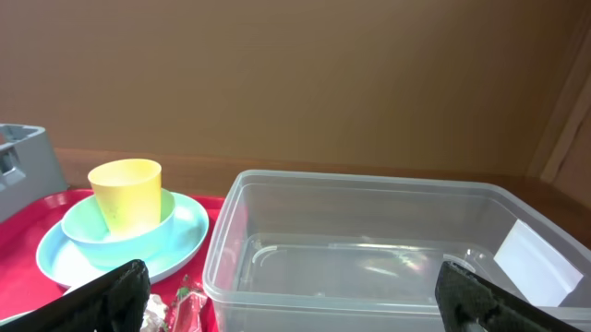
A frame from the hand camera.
Query: Are my finger tips less than 52 centimetres off from the red tray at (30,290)? Answer yes or no.
Result: Yes
Query: How far away along the pointing direction is the cup at (126,180) from the gripper fingertips? No need to be exact.
Result: About 23 centimetres
Query: Left or right of the gripper: the cup at (126,180)?
Result: Left
